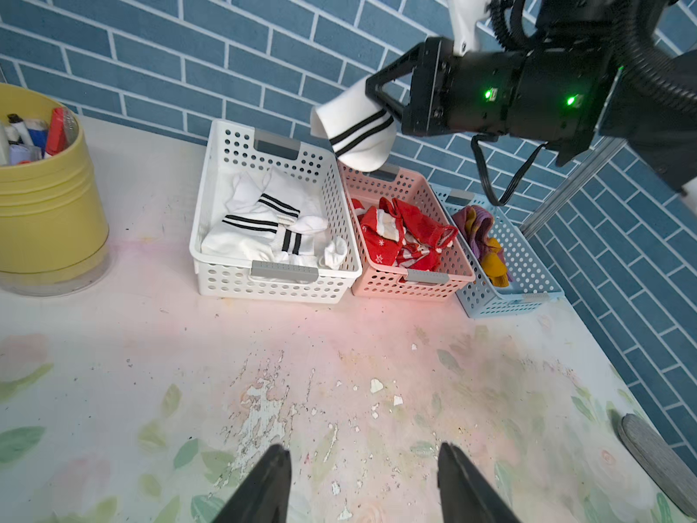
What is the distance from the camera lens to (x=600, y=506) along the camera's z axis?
1.287 ft

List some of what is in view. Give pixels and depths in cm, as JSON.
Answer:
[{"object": "red socks", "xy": [402, 233], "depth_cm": 52.8}]

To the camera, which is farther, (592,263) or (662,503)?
(592,263)

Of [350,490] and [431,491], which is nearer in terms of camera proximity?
[350,490]

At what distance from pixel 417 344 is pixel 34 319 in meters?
0.46

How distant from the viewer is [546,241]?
2.875 ft

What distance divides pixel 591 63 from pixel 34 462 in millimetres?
494

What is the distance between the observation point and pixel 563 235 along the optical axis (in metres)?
0.83

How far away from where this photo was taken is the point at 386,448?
1.120 feet

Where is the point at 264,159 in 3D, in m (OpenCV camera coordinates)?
(-0.156, -0.175, 0.570)

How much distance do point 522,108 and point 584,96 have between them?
36 millimetres

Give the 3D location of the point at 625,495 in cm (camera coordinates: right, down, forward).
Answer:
(44.4, 35.0, 41.9)

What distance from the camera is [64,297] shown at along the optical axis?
1.094 feet

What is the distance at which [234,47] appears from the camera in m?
0.51

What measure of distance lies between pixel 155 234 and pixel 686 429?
1.05 metres

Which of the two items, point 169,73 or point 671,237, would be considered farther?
point 671,237

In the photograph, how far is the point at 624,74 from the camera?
17.4cm

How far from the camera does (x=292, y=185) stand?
58.1cm
